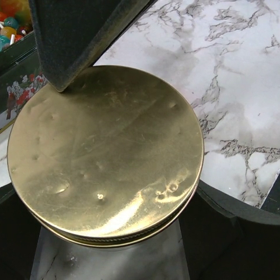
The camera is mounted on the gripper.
1. How far apart are the jaw tips and the gold lid at [107, 154]?
a. 0.5 inches
b. 2.4 inches
c. 1.4 inches
d. 0.9 inches
b.
